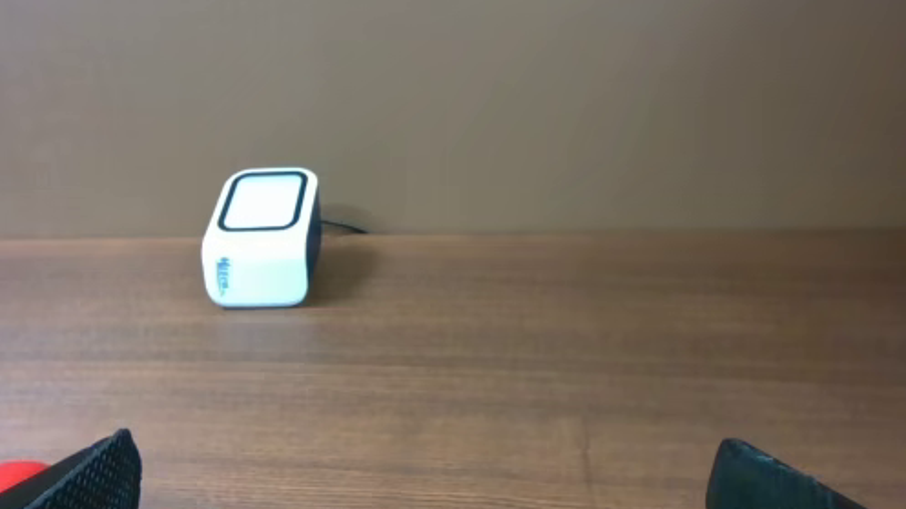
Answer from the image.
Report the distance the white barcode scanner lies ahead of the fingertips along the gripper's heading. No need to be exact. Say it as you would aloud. thirty-eight centimetres
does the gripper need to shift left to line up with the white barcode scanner yes
